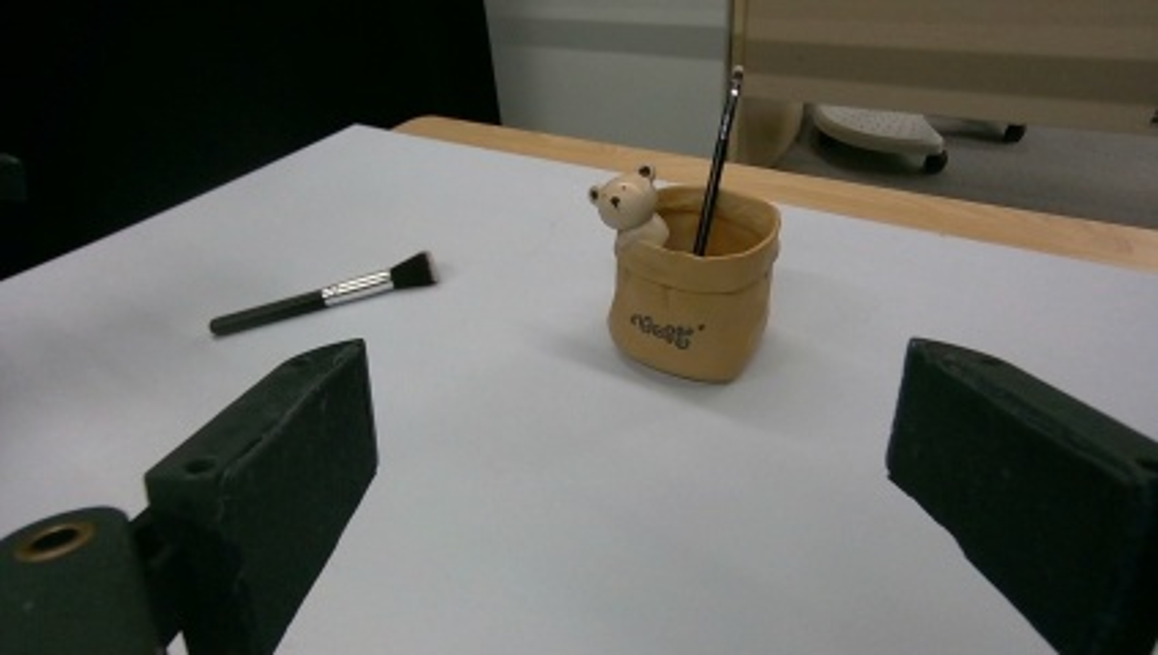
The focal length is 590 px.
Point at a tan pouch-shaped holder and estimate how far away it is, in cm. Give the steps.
Location: (697, 287)
Edge pixels: (617, 272), (768, 294)
Apparent size = √((768 - 617)² + (294 - 272)²) = 153 px
Physical size ≈ 7.2 cm
Distance from the camera = focal length · physical size / apparent size = 590 · 7.2 / 153 = 27.8 cm
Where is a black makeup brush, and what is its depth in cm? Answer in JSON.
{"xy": [326, 290], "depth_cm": 38.8}
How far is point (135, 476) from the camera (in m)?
0.29
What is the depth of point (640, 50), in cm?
151.2
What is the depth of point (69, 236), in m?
1.06
